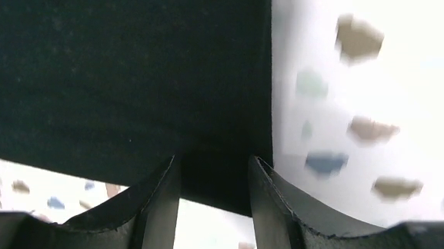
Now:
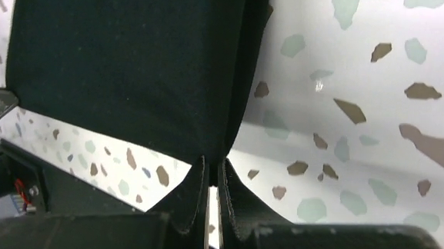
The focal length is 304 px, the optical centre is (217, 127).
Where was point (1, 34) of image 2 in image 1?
out of view
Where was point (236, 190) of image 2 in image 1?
on the gripper
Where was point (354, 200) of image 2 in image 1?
out of view
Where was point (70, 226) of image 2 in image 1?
on the gripper
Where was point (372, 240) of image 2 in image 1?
on the gripper
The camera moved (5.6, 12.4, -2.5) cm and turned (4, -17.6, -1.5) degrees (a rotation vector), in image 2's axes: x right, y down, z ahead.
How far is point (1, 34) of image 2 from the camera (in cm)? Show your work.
Same point in image 1: out of view, so can't triangulate
Depth ≈ 36.1 cm
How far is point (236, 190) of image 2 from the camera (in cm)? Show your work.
Same point in image 1: it moves with the camera, so can't triangulate
Depth ≈ 9.8 cm
